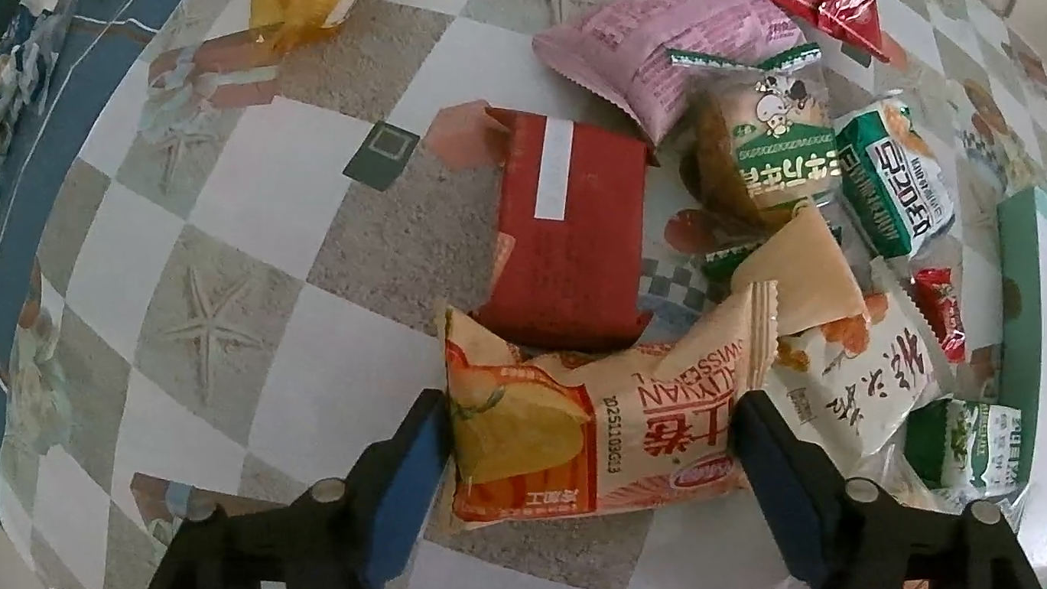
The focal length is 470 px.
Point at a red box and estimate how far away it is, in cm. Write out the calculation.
Pixel: (564, 289)
Edge pixels: (499, 227), (642, 235)
Apparent size = √((642 − 499)² + (235 − 227)²) = 143 px
Actual size ≈ 3.9 cm
Distance from the camera = focal length × actual size ÷ apparent size = 470 × 3.9 ÷ 143 = 12.8 cm
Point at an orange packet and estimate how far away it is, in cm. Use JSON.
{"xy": [555, 434], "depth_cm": 10.2}
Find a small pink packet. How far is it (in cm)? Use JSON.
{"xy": [704, 9], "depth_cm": 14.6}
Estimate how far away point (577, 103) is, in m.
0.17
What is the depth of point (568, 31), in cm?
15.1
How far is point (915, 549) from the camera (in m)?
0.06
